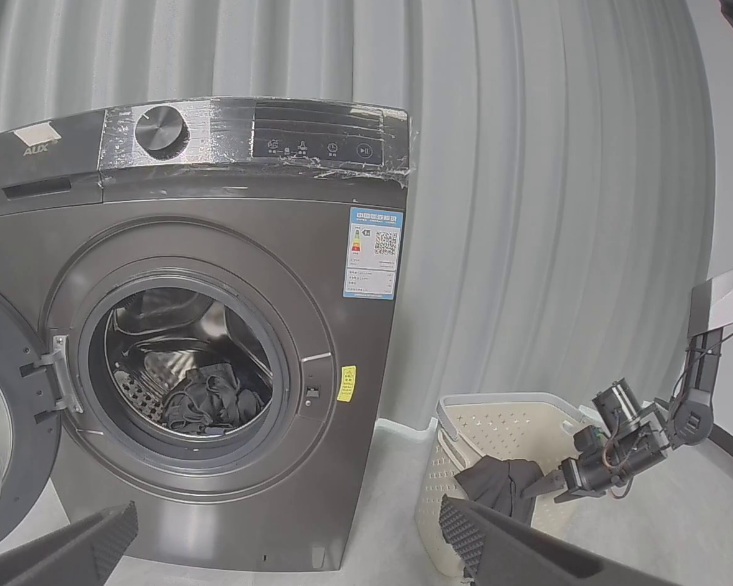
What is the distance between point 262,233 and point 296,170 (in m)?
0.085

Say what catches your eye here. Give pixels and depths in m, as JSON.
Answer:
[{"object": "drum", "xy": [165, 322], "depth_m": 0.625}]

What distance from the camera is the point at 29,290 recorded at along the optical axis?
30.2 cm

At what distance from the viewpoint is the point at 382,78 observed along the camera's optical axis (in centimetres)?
89.9

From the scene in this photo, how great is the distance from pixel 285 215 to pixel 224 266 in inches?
3.93

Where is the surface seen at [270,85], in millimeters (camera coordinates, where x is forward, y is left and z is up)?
(813, 236, 592)

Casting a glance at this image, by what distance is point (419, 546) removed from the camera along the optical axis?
659 mm

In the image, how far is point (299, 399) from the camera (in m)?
0.436

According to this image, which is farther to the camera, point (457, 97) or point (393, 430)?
point (393, 430)

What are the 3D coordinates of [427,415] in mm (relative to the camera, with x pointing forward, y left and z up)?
(1166, -241, -445)

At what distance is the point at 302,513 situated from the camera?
1.564 feet

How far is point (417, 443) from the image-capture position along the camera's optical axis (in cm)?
110.4

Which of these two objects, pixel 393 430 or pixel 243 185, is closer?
pixel 243 185

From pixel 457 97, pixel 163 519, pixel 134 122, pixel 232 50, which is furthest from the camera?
pixel 457 97

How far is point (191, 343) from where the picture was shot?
64.3 cm

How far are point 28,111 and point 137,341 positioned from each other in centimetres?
86.0

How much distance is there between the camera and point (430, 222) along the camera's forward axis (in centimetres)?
105.8

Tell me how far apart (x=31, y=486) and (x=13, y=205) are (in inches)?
16.81
